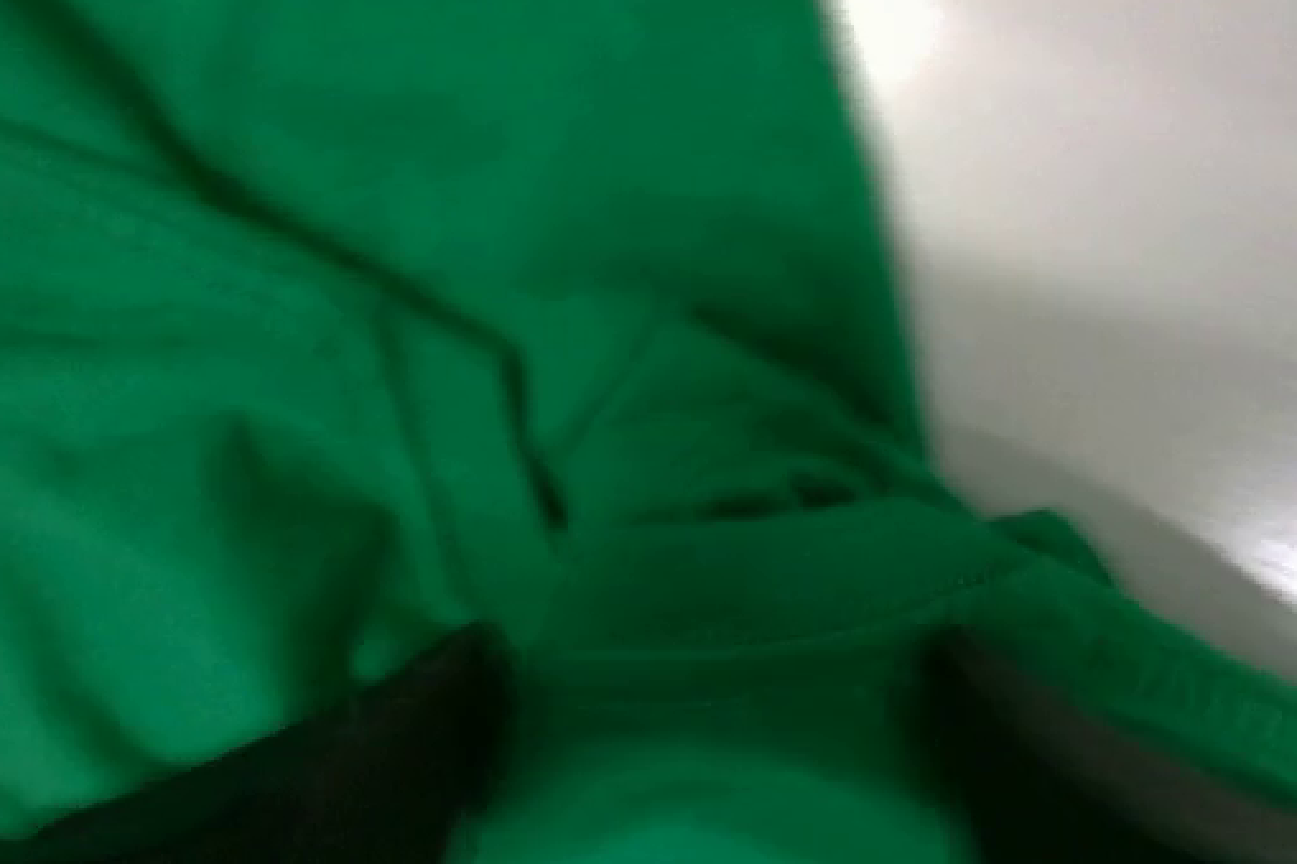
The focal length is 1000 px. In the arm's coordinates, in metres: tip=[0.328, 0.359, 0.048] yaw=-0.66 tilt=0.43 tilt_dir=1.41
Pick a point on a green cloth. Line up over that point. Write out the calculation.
Green cloth: at (406, 273)
Spot straight below the gripper: (714, 643)
Offset right in the picture ~ -0.056 m
Offset up in the picture ~ 0.045 m
Picture right, in the arm's axes = (cos(yaw), sin(yaw)) = (cos(-0.66), sin(-0.66)) = (0.790, -0.613)
Picture up, in the arm's axes = (-sin(yaw), cos(yaw)) = (0.613, 0.790)
Move = offset right * picture right + offset up * picture up = -0.056 * (0.790, -0.613) + 0.045 * (0.613, 0.790) = (-0.017, 0.070) m
Target = tip + move = (0.328, 0.359) + (-0.017, 0.070) = (0.311, 0.429) m
Distance to move = sqrt((-0.017)**2 + 0.070**2) = 0.072 m
Lined up before the move (within 0.02 m)? 0.072 >= 0.02, so no
